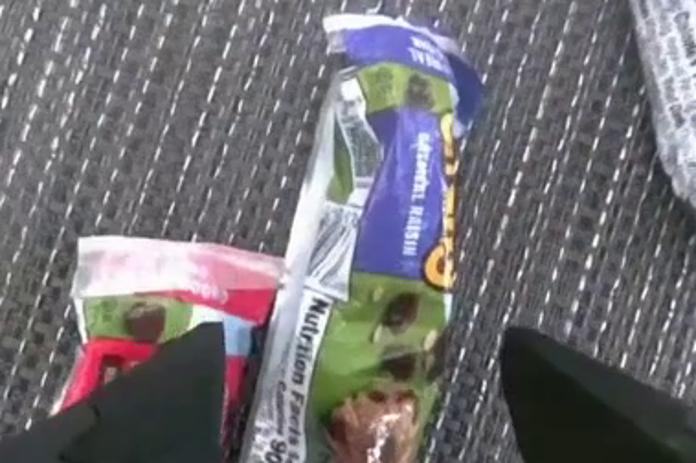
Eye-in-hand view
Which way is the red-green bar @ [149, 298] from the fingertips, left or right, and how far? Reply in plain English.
The side offset from the fingertips to the red-green bar @ [149, 298] works out to 4.0 cm left.
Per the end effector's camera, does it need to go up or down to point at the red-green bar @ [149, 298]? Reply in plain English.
To aim directly at the red-green bar @ [149, 298], the end effector must shift, in its own camera frame, up.
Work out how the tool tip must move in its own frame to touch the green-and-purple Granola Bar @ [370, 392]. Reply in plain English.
From the current fingertip position, the green-and-purple Granola Bar @ [370, 392] is reached by moving 0.1 cm left, 0.1 cm down and 0.8 cm back.
